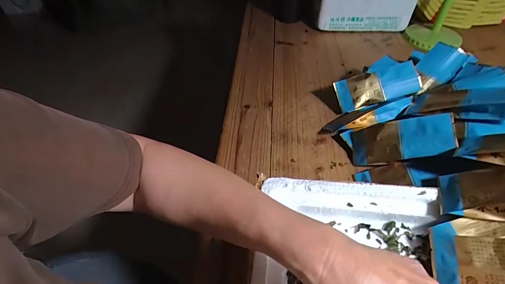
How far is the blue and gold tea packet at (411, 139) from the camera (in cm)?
40.0
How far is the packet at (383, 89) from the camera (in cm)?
49.3
